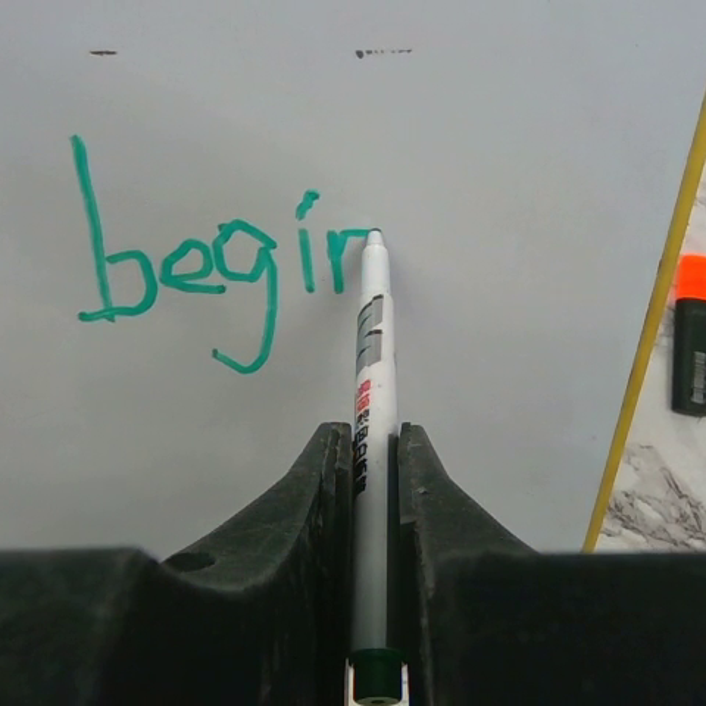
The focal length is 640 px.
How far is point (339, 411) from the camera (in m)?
0.23
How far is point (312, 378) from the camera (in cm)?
22.2
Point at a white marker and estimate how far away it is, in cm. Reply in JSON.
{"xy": [372, 653], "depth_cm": 9.9}
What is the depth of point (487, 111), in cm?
18.3
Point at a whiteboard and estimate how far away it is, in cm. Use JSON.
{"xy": [0, 419], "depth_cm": 20.5}
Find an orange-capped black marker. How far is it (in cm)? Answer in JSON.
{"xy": [697, 265], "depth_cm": 41.4}
